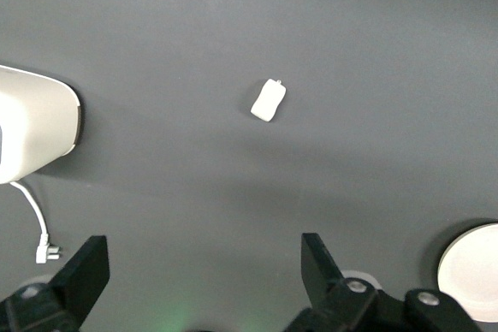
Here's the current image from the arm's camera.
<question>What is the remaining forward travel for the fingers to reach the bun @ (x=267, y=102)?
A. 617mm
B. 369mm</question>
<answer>B</answer>
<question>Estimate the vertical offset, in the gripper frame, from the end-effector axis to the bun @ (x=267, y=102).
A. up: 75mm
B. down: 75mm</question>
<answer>A</answer>
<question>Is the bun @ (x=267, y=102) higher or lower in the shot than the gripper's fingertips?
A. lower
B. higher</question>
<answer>B</answer>
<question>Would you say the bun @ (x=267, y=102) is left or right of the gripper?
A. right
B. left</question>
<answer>A</answer>
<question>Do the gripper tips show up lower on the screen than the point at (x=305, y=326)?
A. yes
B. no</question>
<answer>B</answer>
